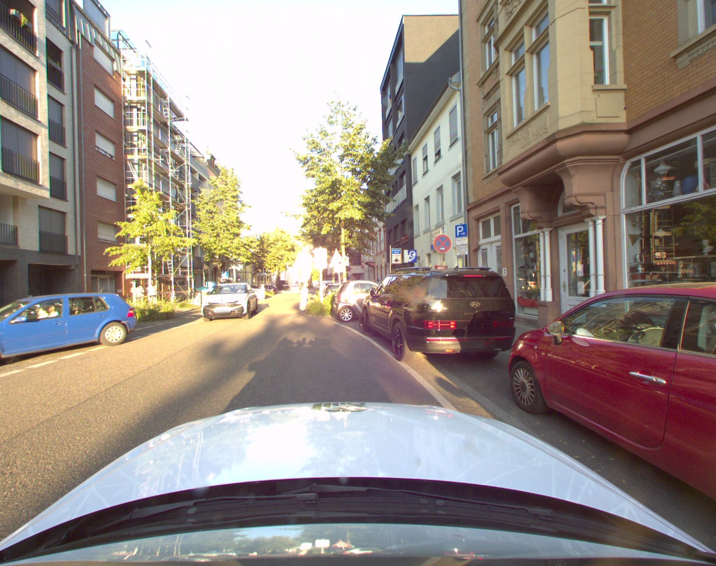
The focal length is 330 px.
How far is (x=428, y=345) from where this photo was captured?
5411 mm

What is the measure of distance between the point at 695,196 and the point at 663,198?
70 cm

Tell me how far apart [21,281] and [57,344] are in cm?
1086

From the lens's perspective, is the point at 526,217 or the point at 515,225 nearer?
the point at 526,217

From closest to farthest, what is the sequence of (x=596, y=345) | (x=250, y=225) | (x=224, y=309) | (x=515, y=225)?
(x=596, y=345) → (x=515, y=225) → (x=224, y=309) → (x=250, y=225)

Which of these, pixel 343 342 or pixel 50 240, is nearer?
pixel 343 342

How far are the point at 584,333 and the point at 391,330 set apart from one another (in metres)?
3.71

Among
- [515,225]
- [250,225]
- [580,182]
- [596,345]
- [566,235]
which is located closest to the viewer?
[596,345]

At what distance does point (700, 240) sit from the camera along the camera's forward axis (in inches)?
263

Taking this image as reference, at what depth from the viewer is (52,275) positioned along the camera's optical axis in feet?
55.3

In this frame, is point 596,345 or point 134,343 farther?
point 134,343

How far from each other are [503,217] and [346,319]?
6.61m

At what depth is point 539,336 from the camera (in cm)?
375

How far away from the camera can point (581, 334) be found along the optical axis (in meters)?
3.20

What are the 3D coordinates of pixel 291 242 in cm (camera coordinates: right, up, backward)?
(-1395, 814, -6652)

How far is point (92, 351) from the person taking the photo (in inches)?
296

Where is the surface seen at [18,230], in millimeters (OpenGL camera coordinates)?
(-15399, 2321, -13670)

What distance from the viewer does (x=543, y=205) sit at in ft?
30.3

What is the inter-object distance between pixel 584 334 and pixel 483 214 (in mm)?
10957

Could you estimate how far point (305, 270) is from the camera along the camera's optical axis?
16494mm

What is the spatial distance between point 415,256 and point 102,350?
16.9 m

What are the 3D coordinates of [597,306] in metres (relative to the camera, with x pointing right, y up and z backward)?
(2.10, -0.20, -3.07)

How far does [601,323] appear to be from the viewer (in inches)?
122
